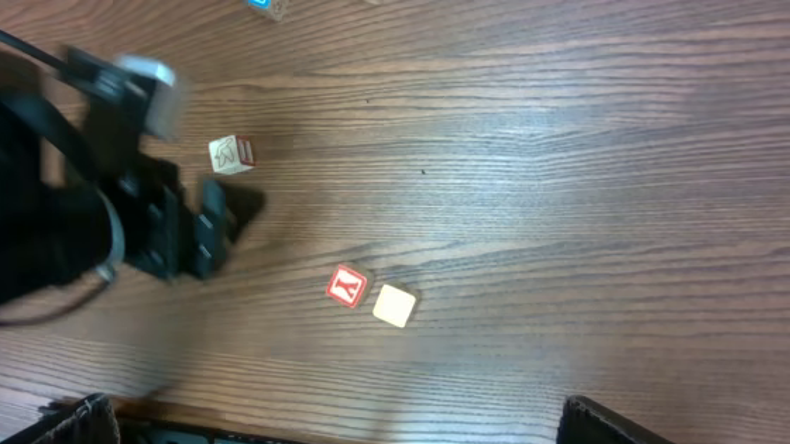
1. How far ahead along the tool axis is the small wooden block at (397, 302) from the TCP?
about 0.268 meters
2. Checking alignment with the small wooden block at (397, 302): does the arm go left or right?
right
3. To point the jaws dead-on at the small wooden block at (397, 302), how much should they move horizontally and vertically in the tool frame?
right 0.052 meters; down 0.131 meters
